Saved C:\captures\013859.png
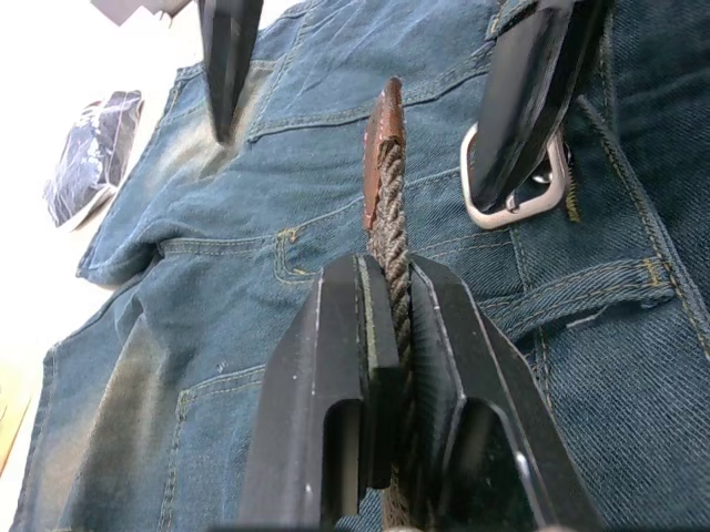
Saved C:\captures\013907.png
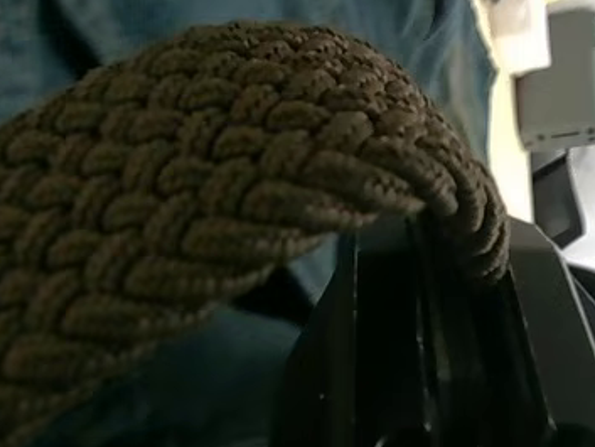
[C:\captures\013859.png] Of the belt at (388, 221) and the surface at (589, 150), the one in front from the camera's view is the belt at (388, 221).
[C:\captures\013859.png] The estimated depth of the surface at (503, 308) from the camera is 14.4 cm.
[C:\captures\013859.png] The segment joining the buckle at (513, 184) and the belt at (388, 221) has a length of 5.8 cm.
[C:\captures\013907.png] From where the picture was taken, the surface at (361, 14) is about 28.8 cm away.
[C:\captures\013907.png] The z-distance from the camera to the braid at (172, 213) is 6.0 cm.
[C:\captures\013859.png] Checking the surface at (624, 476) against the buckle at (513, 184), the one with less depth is the surface at (624, 476).
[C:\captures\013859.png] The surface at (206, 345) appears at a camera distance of 25.3 cm.
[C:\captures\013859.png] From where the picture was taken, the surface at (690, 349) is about 10.8 cm away.
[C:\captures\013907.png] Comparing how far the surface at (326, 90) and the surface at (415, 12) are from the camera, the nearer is the surface at (326, 90).
